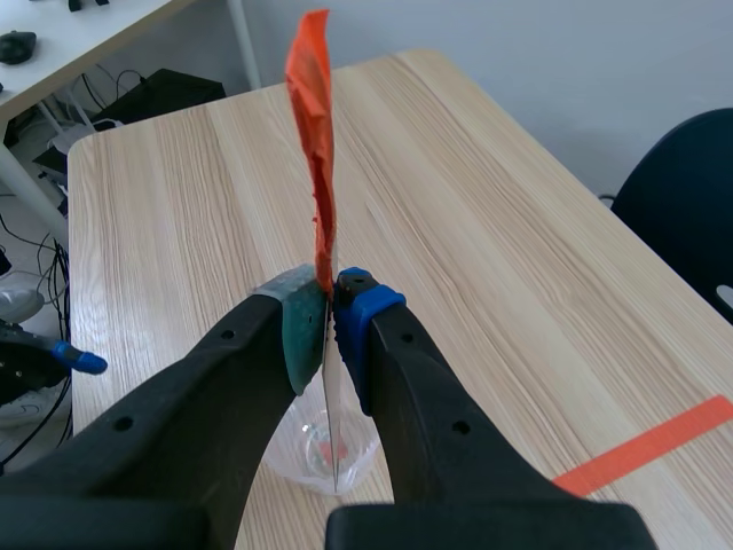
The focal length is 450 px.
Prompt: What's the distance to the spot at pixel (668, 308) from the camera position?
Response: Close to 44.6 centimeters.

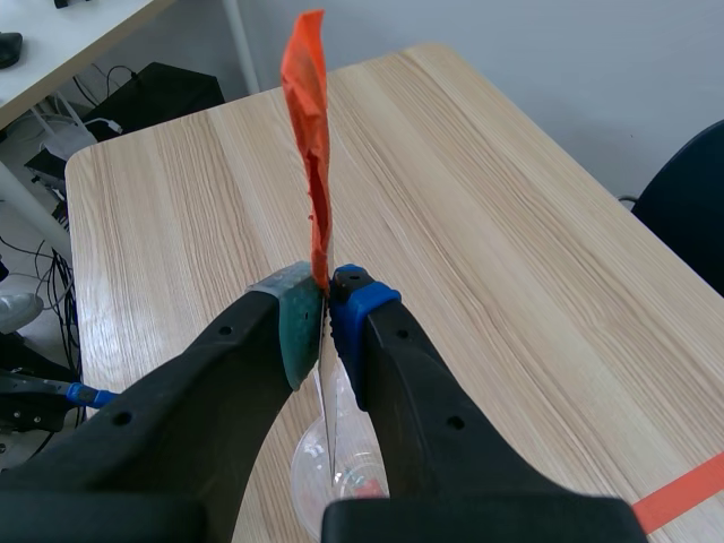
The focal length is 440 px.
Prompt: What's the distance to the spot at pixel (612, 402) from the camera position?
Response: Close to 39.0 centimeters.

